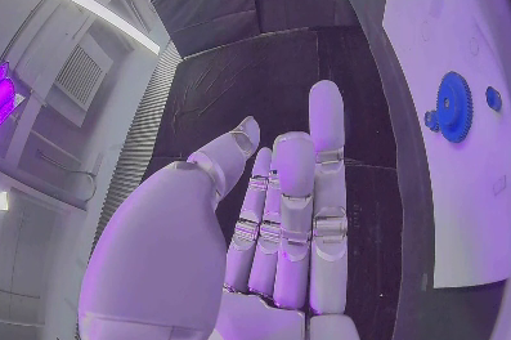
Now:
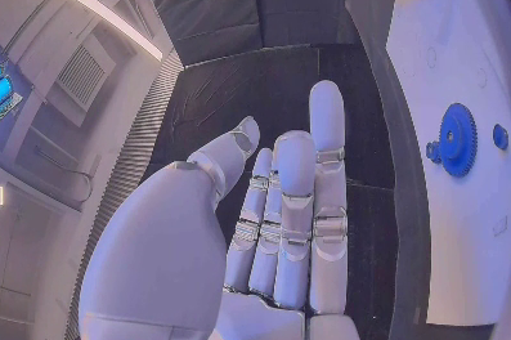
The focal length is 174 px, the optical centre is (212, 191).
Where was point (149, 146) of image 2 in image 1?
[151, 139]
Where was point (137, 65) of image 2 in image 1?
[134, 60]
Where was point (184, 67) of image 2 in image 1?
[182, 59]
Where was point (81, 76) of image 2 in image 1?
[79, 76]
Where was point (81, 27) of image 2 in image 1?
[77, 27]
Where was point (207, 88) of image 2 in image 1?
[207, 77]
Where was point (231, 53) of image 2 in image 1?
[228, 41]
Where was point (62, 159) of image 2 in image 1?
[64, 160]
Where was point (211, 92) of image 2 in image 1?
[211, 81]
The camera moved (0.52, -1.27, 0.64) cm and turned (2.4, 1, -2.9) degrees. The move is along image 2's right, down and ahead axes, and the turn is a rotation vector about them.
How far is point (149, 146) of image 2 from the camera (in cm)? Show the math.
Match in image 1: (151, 139)
Lens distortion: too large to triangulate
Depth by eye ≈ 137.4 cm
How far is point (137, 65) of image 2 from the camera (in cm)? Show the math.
Match in image 1: (134, 60)
Lens distortion: too large to triangulate
Depth by eye ≈ 200.1 cm
